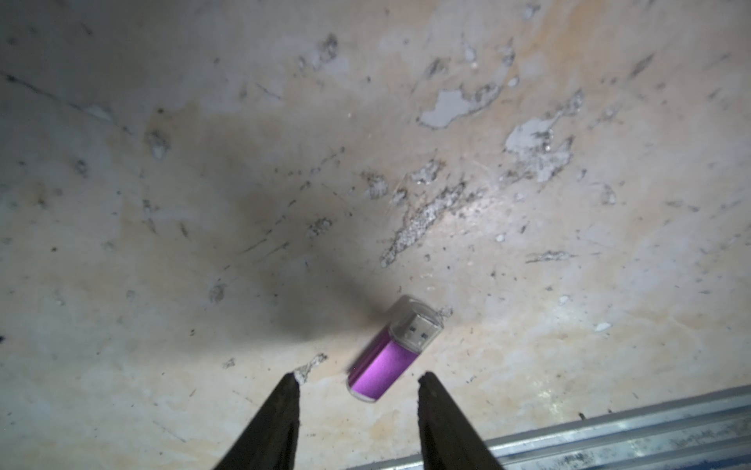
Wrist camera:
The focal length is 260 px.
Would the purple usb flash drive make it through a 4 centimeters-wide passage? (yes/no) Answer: yes
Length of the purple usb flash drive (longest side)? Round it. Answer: 5 centimeters
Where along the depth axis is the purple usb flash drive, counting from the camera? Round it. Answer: 11 centimeters
